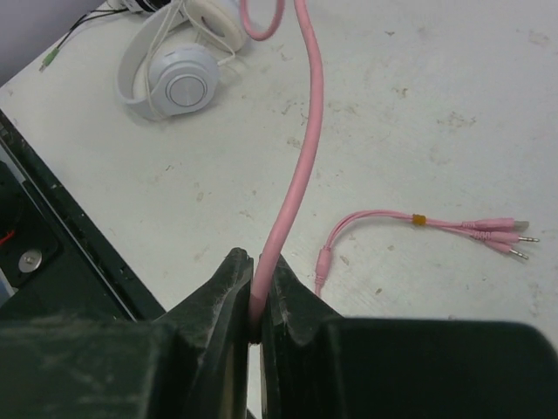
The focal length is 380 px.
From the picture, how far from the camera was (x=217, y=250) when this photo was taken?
0.394m

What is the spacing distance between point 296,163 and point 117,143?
242 mm

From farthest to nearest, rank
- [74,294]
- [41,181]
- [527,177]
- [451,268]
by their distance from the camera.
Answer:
1. [41,181]
2. [74,294]
3. [527,177]
4. [451,268]

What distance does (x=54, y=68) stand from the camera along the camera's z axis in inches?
22.80

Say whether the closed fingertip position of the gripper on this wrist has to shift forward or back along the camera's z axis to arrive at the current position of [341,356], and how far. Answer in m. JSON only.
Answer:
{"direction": "back", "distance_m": 0.116}

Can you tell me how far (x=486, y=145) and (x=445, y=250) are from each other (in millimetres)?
122

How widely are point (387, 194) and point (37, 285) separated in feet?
1.300

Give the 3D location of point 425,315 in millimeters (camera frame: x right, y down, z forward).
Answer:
(126, 92, 331)

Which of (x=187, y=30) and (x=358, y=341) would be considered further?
(x=187, y=30)

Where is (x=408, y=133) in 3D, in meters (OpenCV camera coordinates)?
(0.138, -0.081, 0.410)

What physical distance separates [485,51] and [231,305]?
0.474 meters

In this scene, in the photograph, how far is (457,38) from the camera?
0.452 metres

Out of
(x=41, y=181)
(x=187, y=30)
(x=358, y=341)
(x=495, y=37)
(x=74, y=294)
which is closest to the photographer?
(x=358, y=341)

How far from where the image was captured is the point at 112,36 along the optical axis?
1.915 ft

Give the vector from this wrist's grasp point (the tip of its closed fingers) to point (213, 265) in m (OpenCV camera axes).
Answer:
(-0.058, 0.040, 0.238)

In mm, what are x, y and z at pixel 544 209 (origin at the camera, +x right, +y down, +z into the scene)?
(241, 1, 351)

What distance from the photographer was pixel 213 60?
1.463 feet

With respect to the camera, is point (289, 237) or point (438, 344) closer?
point (438, 344)

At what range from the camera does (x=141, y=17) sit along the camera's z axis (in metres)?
0.586

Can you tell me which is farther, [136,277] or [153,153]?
[153,153]

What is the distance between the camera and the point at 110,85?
0.535 m

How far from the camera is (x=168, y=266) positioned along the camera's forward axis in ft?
1.301

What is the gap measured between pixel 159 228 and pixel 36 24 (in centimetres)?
46.2

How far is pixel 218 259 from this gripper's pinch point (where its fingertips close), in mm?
248

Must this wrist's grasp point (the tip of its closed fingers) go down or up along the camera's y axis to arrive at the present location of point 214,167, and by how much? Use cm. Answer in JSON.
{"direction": "up", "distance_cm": 6.7}

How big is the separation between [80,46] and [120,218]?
0.341 metres

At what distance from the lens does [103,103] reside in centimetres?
52.3
